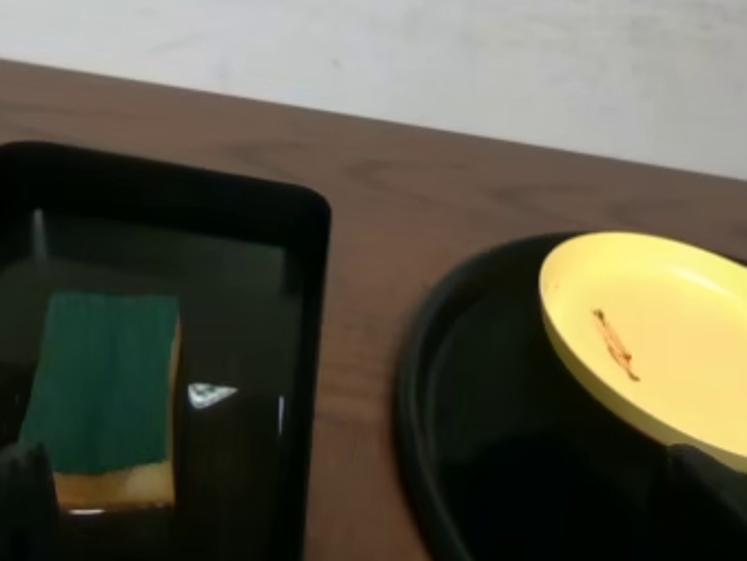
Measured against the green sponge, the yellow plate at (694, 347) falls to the right in the image.
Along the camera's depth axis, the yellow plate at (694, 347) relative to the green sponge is farther.
